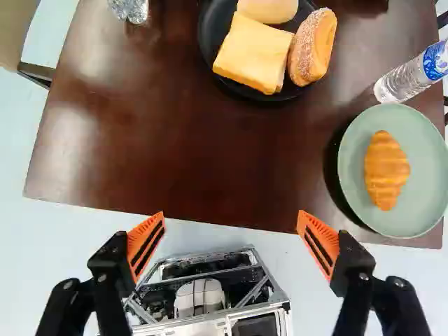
Q: hey which is further back, the sugared roll or the green plate at (353, 164)
A: the green plate
Q: For this image, determine the depth of the bun.
A: about 11.3in
Q: So how far away from us is the croissant in this picture?
A: about 11.1in
